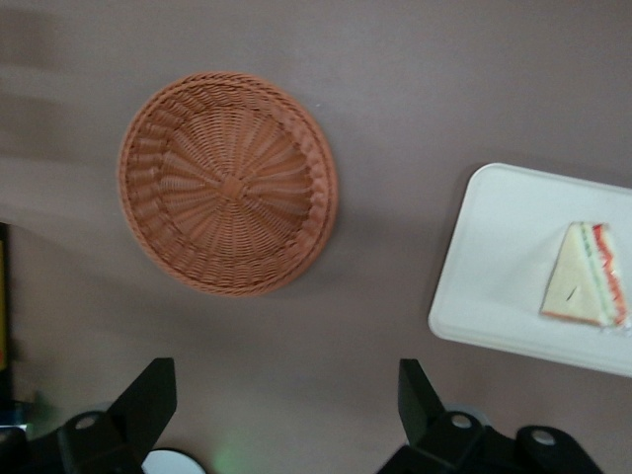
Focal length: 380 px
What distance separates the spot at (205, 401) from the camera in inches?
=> 25.6
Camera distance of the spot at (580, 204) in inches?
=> 20.4
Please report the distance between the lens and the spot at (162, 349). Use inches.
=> 24.8
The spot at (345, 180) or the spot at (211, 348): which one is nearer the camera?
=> spot at (345, 180)
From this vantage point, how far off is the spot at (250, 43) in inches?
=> 19.7
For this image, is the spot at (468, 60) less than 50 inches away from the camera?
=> yes
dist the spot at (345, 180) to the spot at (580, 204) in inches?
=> 12.7
